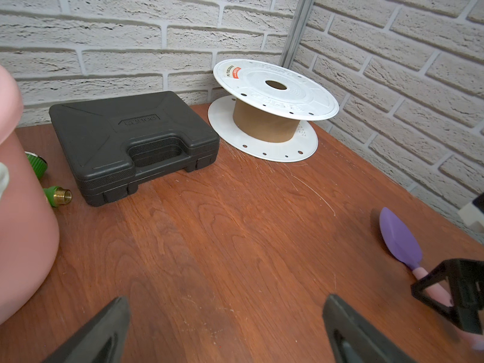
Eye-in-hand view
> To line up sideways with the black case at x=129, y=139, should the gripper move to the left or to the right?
left
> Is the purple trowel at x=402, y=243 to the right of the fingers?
Yes
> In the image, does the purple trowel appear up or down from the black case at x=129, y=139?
down
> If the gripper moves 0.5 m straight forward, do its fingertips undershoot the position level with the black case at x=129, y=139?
No
